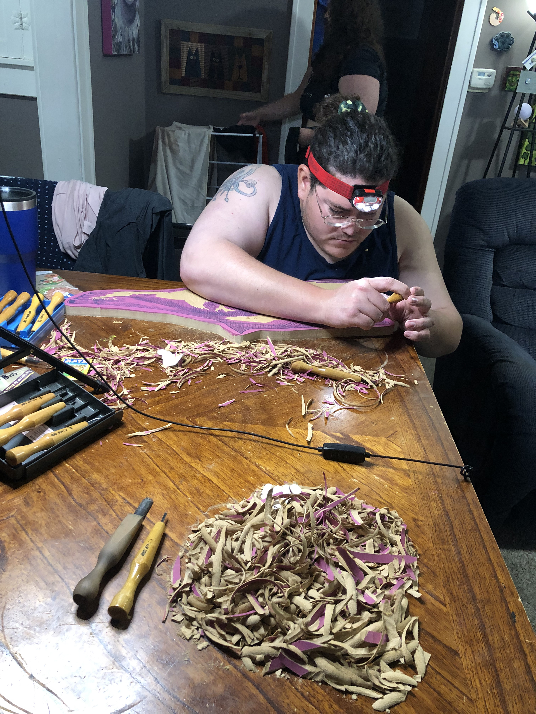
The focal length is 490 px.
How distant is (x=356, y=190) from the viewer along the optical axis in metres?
1.17

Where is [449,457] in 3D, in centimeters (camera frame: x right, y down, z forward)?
(30, 16, 80)

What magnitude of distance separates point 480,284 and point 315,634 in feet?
6.13

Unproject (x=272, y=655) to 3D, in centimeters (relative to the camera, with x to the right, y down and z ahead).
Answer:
(0, 30, 49)

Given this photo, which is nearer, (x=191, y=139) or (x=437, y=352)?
(x=437, y=352)

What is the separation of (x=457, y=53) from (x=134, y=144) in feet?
5.90

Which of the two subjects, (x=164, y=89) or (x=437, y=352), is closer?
(x=437, y=352)

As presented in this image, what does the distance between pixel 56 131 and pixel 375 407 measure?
2.25 m

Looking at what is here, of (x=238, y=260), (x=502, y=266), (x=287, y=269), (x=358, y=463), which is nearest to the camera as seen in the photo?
(x=358, y=463)

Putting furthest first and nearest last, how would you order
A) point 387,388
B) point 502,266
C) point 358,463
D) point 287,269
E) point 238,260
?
point 502,266
point 287,269
point 238,260
point 387,388
point 358,463

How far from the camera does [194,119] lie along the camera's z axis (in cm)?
247

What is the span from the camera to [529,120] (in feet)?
9.02

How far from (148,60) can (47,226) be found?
114 cm

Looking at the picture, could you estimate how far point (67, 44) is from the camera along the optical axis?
2.22 metres

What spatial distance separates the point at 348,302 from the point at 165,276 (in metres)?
0.95

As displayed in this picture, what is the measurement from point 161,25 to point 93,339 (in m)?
1.94

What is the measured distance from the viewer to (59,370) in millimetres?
877

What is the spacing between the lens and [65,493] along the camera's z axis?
2.16 ft

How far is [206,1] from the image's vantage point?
2.20 m

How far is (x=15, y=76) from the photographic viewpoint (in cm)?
228

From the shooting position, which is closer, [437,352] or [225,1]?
[437,352]

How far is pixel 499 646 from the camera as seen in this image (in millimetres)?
517

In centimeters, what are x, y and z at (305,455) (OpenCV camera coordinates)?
(6, 16, 78)
